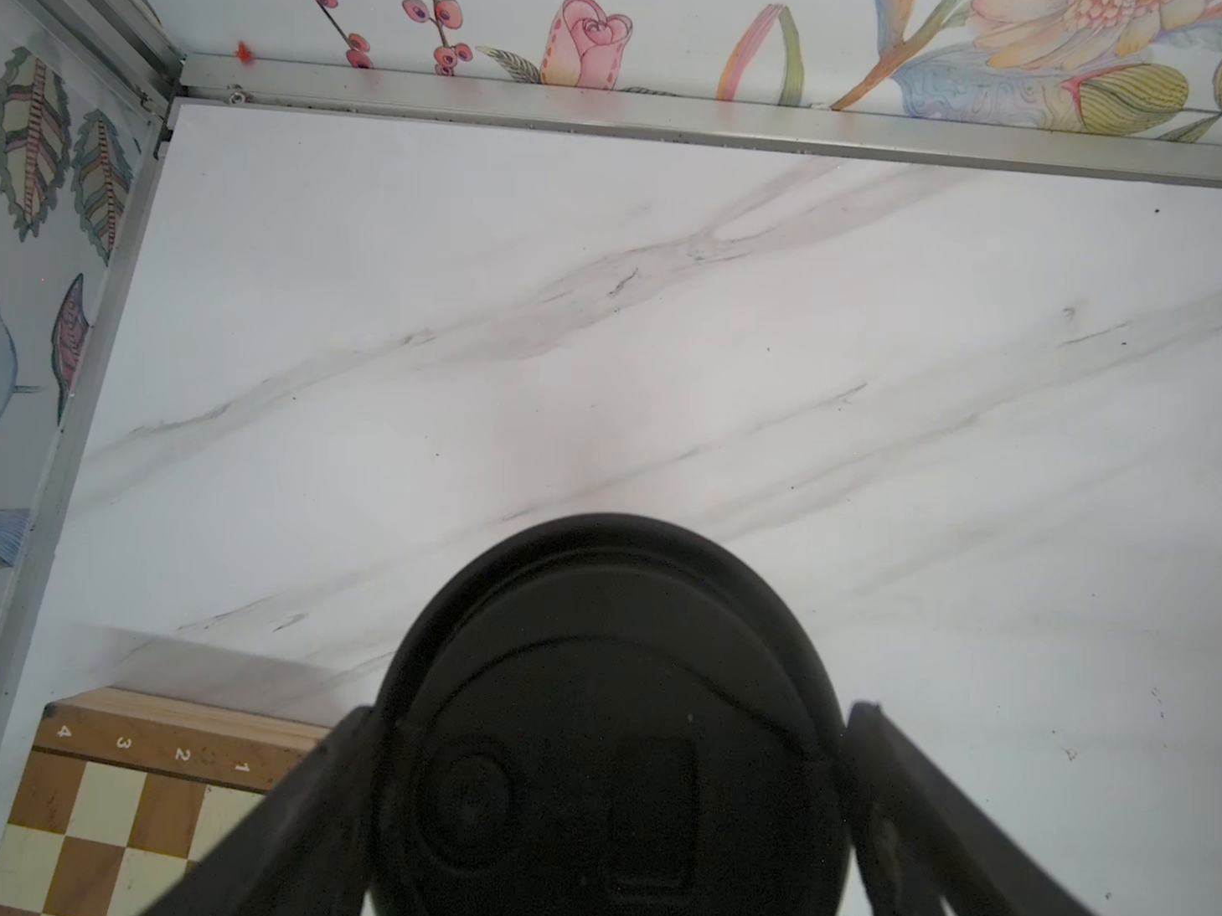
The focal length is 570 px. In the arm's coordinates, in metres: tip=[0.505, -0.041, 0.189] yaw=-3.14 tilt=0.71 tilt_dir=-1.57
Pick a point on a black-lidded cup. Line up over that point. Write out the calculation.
Black-lidded cup: at (602, 756)
Where the gripper would land: (617, 738)
Offset right in the picture ≈ -0.003 m
Offset up in the picture ≈ -0.001 m
Picture right, in the arm's axes = (cos(yaw), sin(yaw)) = (cos(-3.14), sin(-3.14)) = (-1.000, -0.002)
Picture up, in the arm's axes = (-sin(yaw), cos(yaw)) = (0.002, -1.000)
Move = offset right × picture right + offset up × picture up = -0.003 × (-1.000, -0.002) + (-0.001) × (0.002, -1.000) = (0.003, 0.001) m
Goal = tip + move = (0.505, -0.041) + (0.003, 0.001) = (0.508, -0.040) m
Distance to move = √(0.003² + 0.001²) = 0.003 m
Lined up before moving (within 0.02 m)? 0.003 < 0.02, so yes
